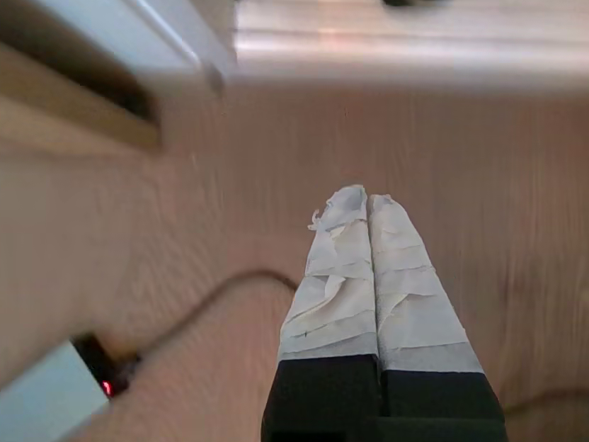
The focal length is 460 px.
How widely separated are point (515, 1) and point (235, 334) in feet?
1.93

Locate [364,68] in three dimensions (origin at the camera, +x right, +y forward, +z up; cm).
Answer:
(9.8, 62.4, 20.9)

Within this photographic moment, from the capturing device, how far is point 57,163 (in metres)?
0.72

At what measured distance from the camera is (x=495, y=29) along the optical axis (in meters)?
0.57

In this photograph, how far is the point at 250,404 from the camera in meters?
0.66

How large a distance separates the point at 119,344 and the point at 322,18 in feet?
1.81

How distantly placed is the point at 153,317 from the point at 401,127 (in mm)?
461

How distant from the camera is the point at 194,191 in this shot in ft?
2.27

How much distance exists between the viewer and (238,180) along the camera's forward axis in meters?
0.68

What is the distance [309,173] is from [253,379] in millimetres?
309

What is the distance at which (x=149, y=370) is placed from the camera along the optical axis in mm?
689

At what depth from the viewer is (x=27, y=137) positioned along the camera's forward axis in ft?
1.82

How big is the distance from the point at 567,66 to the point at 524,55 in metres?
0.06

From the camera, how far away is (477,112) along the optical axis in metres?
0.64

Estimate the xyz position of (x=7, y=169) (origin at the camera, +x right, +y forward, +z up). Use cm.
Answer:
(-44.9, 73.9, 8.0)

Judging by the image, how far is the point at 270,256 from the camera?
67.0 centimetres

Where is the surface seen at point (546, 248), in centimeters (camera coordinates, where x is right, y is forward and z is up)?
(35.2, 61.7, -3.9)

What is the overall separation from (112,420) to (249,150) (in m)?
0.45
